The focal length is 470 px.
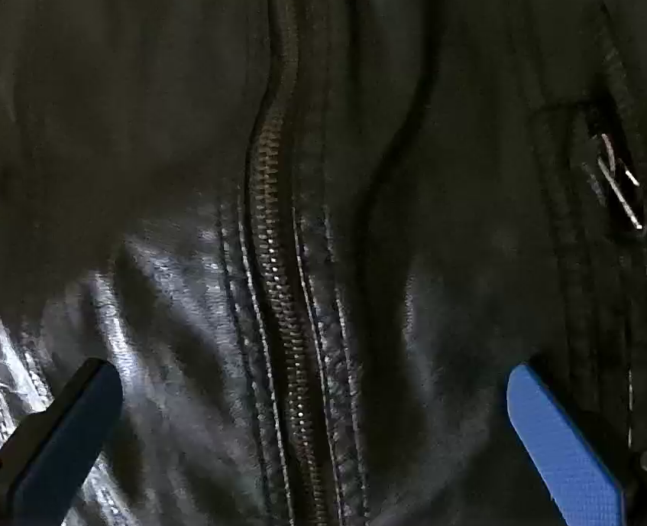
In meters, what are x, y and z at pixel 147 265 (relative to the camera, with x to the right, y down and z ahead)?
(-0.058, 0.002, 0.148)

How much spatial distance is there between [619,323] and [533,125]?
2.37 inches

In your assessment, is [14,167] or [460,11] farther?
[14,167]

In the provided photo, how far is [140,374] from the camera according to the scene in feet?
0.487

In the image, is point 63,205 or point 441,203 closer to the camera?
point 441,203

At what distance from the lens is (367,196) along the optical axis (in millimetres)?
127

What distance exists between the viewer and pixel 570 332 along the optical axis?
0.112m

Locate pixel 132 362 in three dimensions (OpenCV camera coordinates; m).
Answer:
(-0.065, 0.035, 0.149)

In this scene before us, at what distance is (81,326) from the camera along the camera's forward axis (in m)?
0.159

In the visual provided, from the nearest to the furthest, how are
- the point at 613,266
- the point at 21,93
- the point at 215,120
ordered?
the point at 613,266 → the point at 215,120 → the point at 21,93

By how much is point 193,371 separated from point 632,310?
131mm

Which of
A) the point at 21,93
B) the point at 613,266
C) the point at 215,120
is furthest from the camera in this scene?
the point at 21,93

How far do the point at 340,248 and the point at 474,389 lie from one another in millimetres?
53

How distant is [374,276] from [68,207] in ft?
0.408

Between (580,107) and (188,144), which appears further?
(188,144)

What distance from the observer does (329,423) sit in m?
0.127

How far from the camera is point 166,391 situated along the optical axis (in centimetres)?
14.5

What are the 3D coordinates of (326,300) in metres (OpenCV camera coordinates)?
(0.001, 0.010, 0.127)

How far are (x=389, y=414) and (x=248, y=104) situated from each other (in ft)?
0.336

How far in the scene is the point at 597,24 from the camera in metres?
0.108

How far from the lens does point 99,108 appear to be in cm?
16.5

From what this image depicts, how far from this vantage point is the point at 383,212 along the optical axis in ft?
0.417

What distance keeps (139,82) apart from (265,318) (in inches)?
4.07
